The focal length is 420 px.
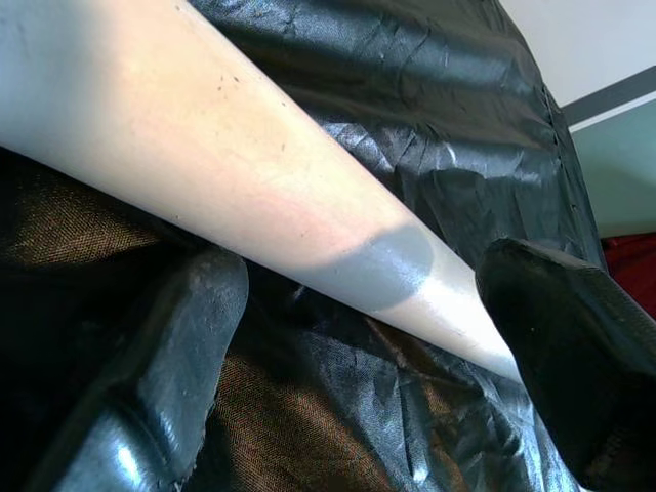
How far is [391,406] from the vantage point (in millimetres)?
137

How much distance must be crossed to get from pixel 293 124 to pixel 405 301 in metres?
0.059

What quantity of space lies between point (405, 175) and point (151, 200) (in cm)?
9.6

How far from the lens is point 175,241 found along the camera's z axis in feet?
0.316

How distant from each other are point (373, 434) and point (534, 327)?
2.74 inches

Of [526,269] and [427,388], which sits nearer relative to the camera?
[526,269]

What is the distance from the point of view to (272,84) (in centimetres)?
8.5

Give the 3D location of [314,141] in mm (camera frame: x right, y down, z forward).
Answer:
(-4, -22, 89)

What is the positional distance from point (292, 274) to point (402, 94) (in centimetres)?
9.5

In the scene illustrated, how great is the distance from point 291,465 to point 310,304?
0.139 ft

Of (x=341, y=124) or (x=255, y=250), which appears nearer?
(x=255, y=250)

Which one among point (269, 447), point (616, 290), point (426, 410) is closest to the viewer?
point (616, 290)

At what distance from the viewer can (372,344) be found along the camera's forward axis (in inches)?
5.29

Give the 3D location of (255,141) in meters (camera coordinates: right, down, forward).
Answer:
(-0.015, -0.019, 0.077)

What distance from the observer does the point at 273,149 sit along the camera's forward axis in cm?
8.0

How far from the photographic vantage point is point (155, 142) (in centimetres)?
6.7

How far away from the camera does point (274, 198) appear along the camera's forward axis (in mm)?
83

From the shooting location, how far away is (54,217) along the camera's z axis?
83 mm

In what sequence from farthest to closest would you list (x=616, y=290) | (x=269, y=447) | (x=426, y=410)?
1. (x=426, y=410)
2. (x=269, y=447)
3. (x=616, y=290)

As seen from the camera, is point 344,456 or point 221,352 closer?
point 221,352

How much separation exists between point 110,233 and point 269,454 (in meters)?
0.065

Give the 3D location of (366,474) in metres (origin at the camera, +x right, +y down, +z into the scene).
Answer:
(0.009, 0.066, 0.118)

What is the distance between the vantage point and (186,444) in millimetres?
65
